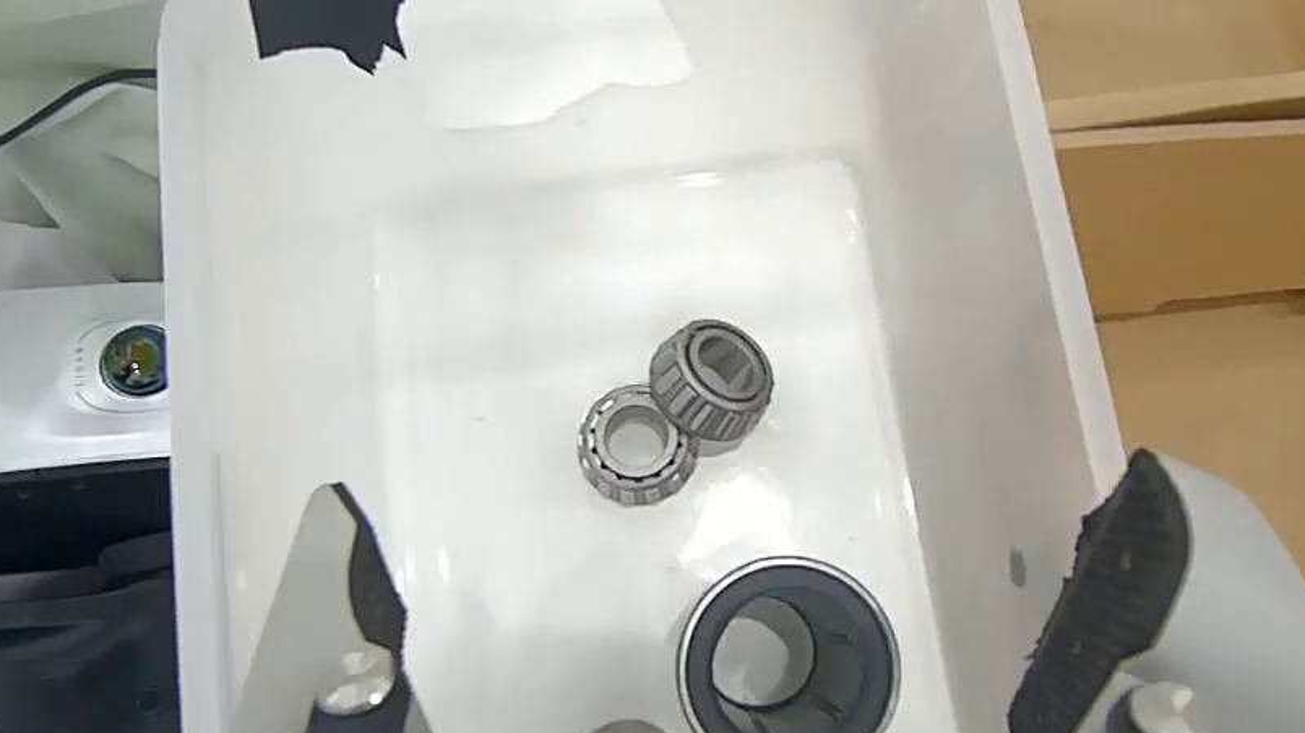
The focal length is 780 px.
width of the large bearing @ (708, 377)? A rough figure will do. -> 35 mm
